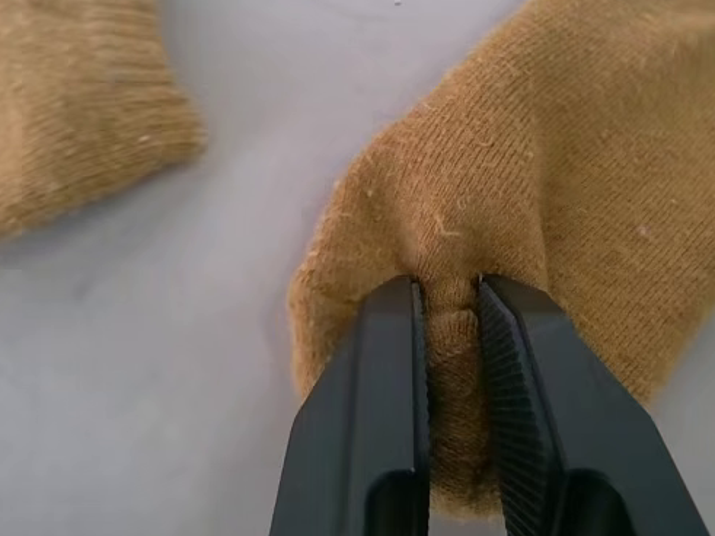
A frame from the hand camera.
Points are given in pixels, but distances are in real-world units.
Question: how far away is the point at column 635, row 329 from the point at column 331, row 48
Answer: Best guess: 8.6 cm.

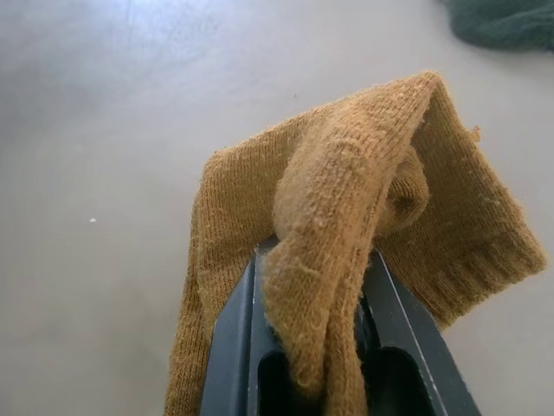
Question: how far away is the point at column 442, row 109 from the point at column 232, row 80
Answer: Best guess: 15.0 cm.

